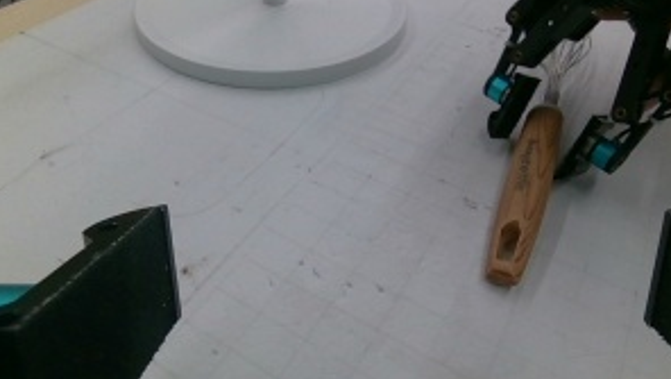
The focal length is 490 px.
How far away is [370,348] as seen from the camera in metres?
0.204

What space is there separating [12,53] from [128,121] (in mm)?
122

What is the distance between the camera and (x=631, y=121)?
9.36 inches

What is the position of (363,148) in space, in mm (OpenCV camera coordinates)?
(17, -24, 291)

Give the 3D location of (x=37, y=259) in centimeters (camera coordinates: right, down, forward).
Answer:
(-13.7, 3.2, 23.2)

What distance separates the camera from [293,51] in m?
0.343

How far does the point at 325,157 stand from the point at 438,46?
157 millimetres

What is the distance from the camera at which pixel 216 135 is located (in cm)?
29.7

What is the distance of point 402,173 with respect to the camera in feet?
0.911

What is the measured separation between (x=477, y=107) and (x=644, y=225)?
0.124 meters

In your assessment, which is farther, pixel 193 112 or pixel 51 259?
pixel 193 112

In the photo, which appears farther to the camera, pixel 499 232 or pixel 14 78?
pixel 14 78

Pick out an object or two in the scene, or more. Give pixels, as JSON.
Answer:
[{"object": "wire whisk", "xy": [529, 184]}]

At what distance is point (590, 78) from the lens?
1.164 feet

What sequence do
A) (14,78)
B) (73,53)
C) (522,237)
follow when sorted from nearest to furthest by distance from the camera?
(522,237)
(14,78)
(73,53)

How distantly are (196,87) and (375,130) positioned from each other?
123 millimetres

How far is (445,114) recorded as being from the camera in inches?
12.50

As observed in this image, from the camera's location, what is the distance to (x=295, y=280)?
0.743 ft
